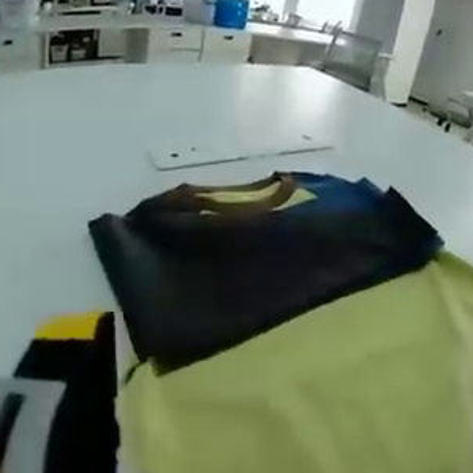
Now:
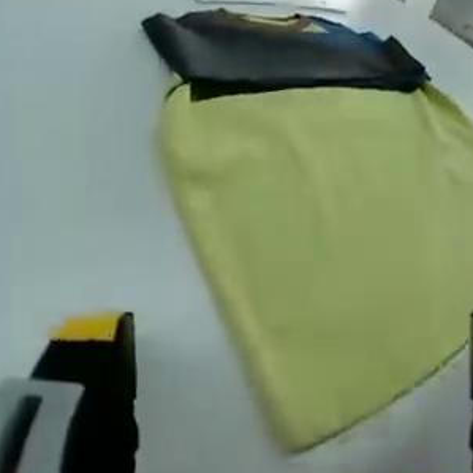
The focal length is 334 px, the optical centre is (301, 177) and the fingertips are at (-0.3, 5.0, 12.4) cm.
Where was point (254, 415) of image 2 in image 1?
out of view
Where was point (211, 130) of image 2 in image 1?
[189, 421]
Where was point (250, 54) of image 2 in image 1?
[224, 277]
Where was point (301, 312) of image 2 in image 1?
out of view
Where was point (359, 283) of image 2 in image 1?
out of view
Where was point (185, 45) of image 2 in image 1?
[140, 281]
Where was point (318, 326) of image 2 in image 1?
out of view
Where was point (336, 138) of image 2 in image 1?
[341, 397]
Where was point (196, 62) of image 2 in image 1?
[155, 316]
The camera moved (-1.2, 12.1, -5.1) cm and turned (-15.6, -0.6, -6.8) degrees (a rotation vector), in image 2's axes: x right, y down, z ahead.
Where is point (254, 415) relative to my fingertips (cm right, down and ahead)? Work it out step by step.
Same point in image 1: out of view, so can't triangulate
Estimated depth: about 11.5 cm
Right of the camera: about -2.0 cm
Down from the camera: about 10.2 cm
Offset = (right, down, depth) - fingertips = (-2.0, 10.2, 11.5) - (-0.3, 5.0, 12.4) = (-1.7, 5.2, -0.9) cm
Would closing now pinch that exact spot? no
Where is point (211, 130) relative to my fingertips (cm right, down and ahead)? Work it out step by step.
Same point in image 1: (189, 421)
Lens distortion: too large to triangulate
Estimated depth: about 22.5 cm
Right of the camera: about -6.3 cm
Down from the camera: about -3.3 cm
Offset = (right, down, depth) - fingertips = (-6.3, -3.3, 22.5) - (-0.3, 5.0, 12.4) = (-6.0, -8.3, 10.1) cm
Would closing now pinch that exact spot? no
